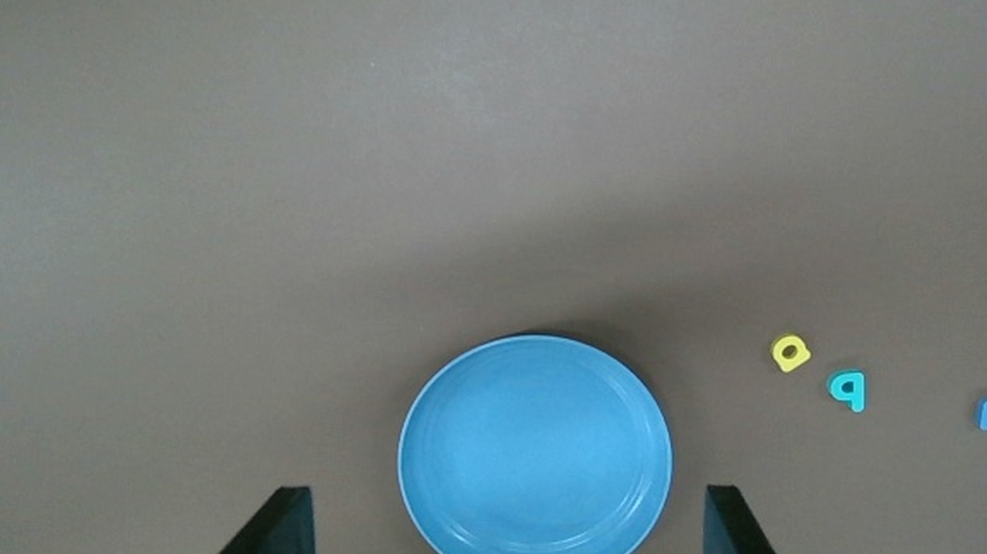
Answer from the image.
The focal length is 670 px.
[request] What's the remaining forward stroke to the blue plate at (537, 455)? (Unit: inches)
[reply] 12.7
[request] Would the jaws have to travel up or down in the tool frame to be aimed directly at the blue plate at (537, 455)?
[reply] down
